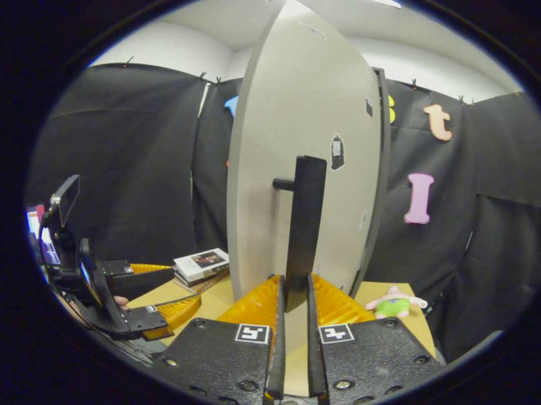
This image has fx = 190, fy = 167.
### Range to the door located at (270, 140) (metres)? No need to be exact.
0.12 metres

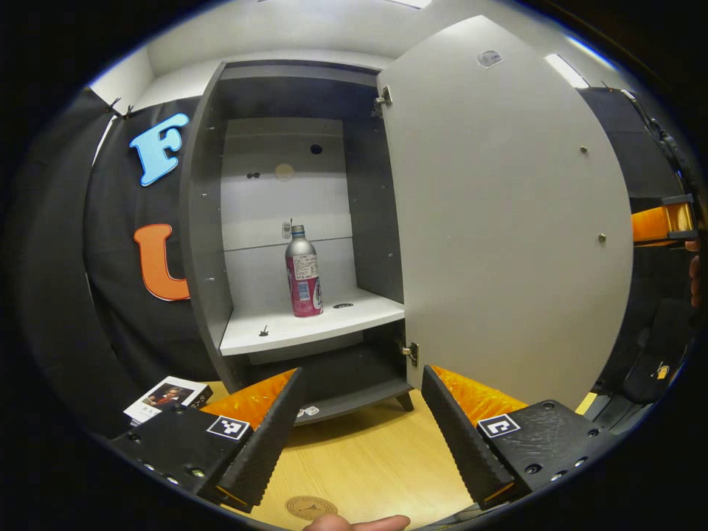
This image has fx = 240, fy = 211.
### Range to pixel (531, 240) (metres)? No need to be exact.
0.19 metres

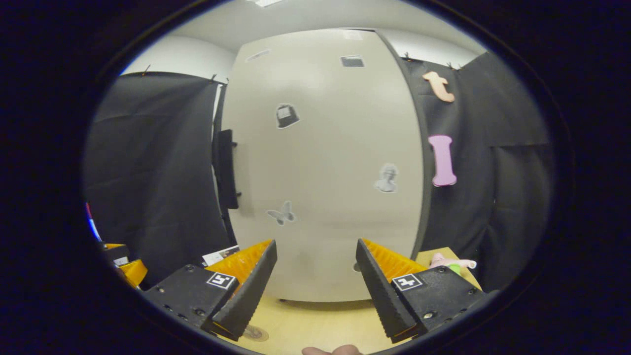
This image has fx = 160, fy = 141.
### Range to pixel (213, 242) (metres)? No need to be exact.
0.69 metres

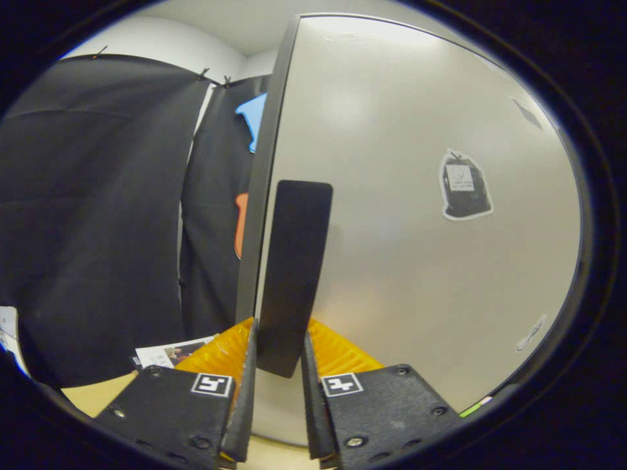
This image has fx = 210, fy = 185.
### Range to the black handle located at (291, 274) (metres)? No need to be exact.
0.11 metres

